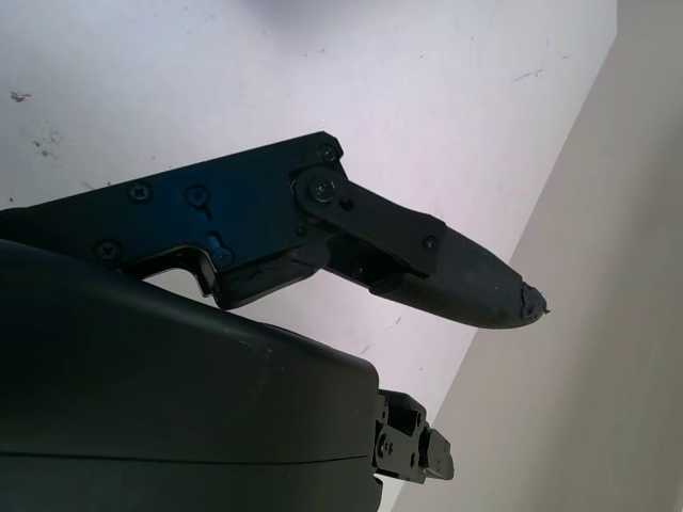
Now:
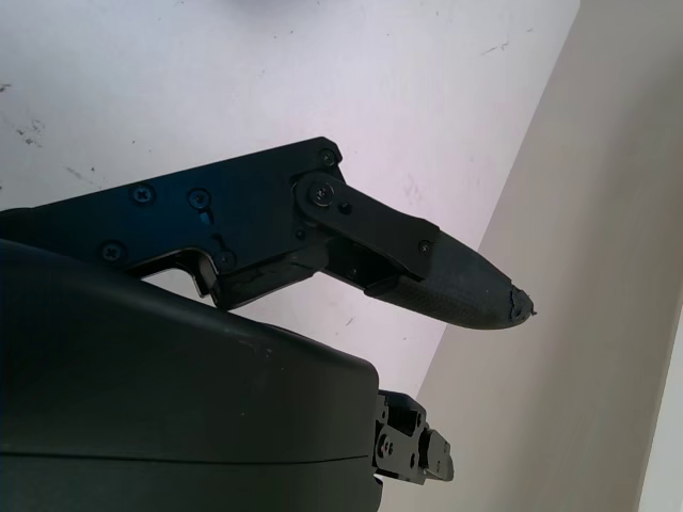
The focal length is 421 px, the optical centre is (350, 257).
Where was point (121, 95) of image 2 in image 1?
[143, 109]
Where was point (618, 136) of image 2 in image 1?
[653, 168]
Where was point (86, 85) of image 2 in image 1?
[109, 98]
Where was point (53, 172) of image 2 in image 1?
[68, 185]
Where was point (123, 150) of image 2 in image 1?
[141, 165]
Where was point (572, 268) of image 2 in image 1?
[600, 303]
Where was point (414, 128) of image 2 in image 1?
[442, 152]
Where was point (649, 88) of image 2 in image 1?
out of view
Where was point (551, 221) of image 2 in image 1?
[578, 253]
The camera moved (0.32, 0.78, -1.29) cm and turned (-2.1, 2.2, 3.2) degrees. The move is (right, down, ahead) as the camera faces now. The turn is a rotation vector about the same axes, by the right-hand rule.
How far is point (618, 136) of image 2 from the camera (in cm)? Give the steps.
Match in image 1: (653, 168)
Lens distortion: small
Corrected for the turn = (653, 168) rotated by (2.1, -2.2, -3.2) degrees = (626, 138)
Disparity in x = 626 - 618 = 8 px, too small to triangulate
Estimated depth ~ 56.4 cm
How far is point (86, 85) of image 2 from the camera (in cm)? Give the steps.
Match in image 1: (109, 98)
Lens distortion: small
Corrected for the turn = (109, 98) rotated by (2.1, -2.2, -3.2) degrees = (74, 91)
Disparity in x = 74 - 86 = -12 px
Pixels from centre = 74 - 350 = -276 px
Depth = (focal length * move right - pixels from centre * move ahead) / disparity = (421 * 0.32 - (-276) * (-1.29)) / (-12) = (134.72 - 356.04) / (-12) = -221.32 / (-12) = 18.4 cm
